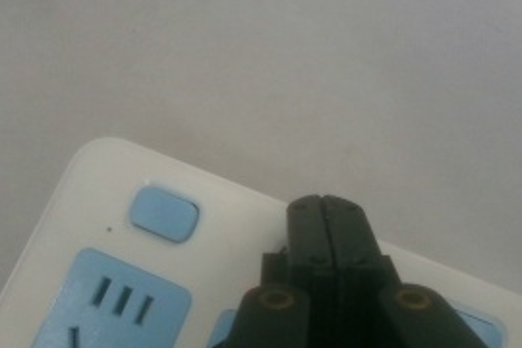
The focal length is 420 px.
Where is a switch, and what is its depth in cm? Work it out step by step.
Location: (163, 213)
Endpoints: (133, 198), (194, 229)
Apparent size = √((194 - 133)² + (229 - 198)²) = 68 px
True size ≈ 1.9 cm
Distance = focal length · true size / apparent size = 420 · 1.9 / 68 = 11.7 cm
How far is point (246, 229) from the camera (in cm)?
11.4
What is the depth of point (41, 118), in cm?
15.3
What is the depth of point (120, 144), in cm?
12.0
